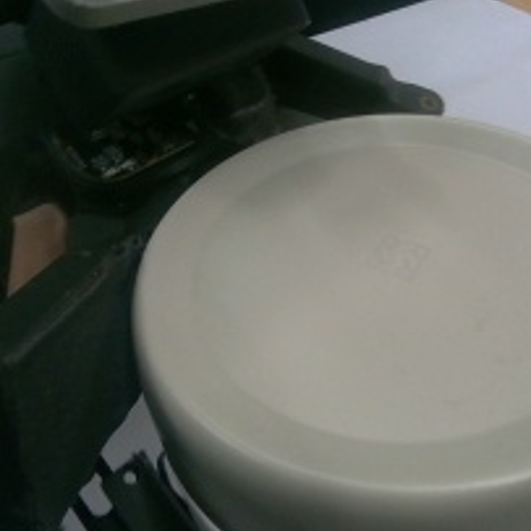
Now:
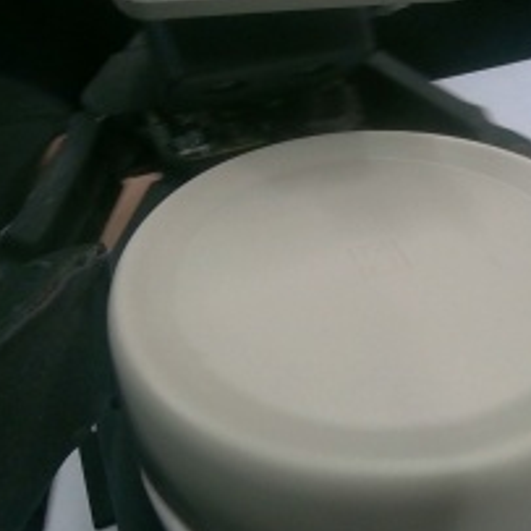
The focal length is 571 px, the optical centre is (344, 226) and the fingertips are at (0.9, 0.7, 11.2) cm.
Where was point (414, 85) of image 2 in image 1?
[324, 56]
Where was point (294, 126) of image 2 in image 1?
[221, 120]
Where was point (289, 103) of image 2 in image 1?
[203, 95]
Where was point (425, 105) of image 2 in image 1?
[334, 74]
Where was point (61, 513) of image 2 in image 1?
out of view
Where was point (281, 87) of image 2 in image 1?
[201, 80]
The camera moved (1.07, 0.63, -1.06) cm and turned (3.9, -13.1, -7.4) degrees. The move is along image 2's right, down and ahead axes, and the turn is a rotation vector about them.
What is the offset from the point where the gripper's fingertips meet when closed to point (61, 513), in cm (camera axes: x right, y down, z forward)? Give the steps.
Match in image 1: out of view, so can't triangulate
Depth ≈ 23.3 cm
Right of the camera ≈ -11.7 cm
Down from the camera ≈ 11.9 cm
From the fingertips = (right, down, depth) - fingertips = (-11.7, 11.9, 23.3) - (0.9, 0.7, 11.2) = (-12.6, 11.2, 12.1) cm
Would the fingertips close on that exact spot? no
